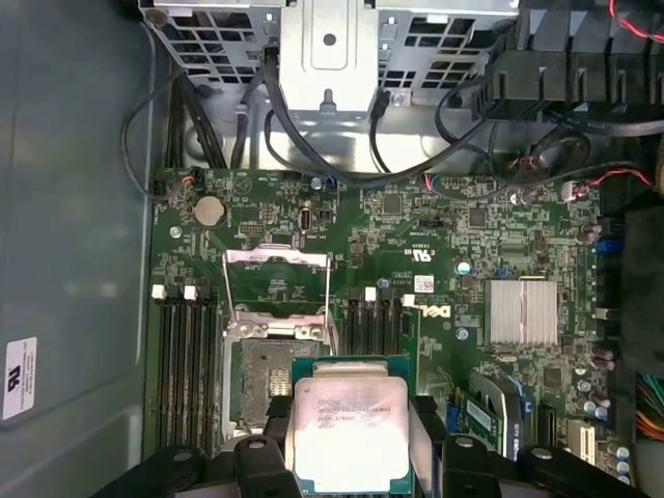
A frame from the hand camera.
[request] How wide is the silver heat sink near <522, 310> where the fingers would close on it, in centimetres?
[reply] approx. 4.6 centimetres
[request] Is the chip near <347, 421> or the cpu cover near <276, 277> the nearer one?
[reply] the chip
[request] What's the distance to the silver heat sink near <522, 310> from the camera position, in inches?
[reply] approx. 10.4 inches
